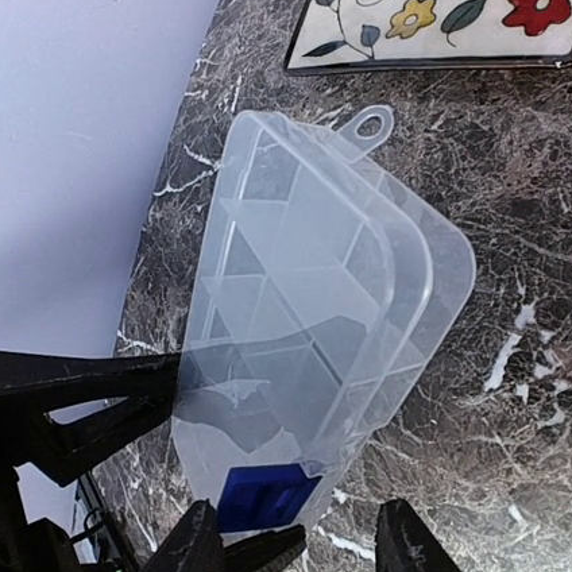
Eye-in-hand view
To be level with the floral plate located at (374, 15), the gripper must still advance 9.2 in.
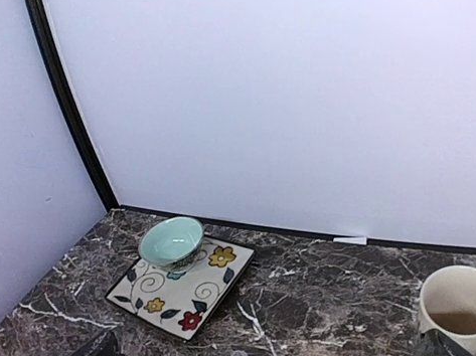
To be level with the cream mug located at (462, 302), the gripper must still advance 7.0 in.
